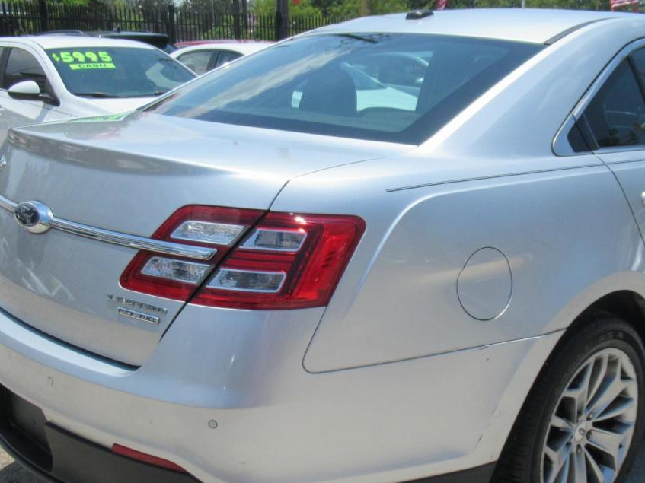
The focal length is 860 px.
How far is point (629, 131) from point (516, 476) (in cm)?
122

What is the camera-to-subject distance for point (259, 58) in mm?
3333

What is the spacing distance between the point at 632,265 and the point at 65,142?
167 centimetres

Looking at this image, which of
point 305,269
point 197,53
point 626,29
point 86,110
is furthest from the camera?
point 197,53

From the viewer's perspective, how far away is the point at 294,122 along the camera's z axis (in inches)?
102

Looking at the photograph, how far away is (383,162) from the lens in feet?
7.07

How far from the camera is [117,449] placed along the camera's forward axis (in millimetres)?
2084

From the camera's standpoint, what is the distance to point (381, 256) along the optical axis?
1.96 metres

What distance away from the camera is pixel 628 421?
2724 mm

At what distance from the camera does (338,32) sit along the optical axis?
3323mm

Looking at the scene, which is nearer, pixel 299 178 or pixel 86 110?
pixel 299 178

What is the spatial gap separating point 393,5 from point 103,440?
59.5 metres

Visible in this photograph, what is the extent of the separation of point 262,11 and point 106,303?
60097 millimetres

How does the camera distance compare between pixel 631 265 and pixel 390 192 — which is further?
pixel 631 265

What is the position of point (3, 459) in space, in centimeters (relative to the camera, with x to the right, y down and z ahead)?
(-120, 82, 331)

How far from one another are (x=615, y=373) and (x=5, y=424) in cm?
185

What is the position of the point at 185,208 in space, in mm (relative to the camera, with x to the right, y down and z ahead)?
(-311, -75, 2016)

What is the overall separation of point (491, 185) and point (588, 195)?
0.39 m

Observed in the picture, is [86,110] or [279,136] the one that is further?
[86,110]

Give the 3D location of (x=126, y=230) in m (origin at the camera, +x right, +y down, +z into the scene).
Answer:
(-0.46, -0.02, 2.09)

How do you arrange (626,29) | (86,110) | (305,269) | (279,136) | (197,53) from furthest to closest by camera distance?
1. (197,53)
2. (86,110)
3. (626,29)
4. (279,136)
5. (305,269)

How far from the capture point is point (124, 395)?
79.3 inches

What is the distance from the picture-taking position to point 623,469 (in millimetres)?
2750
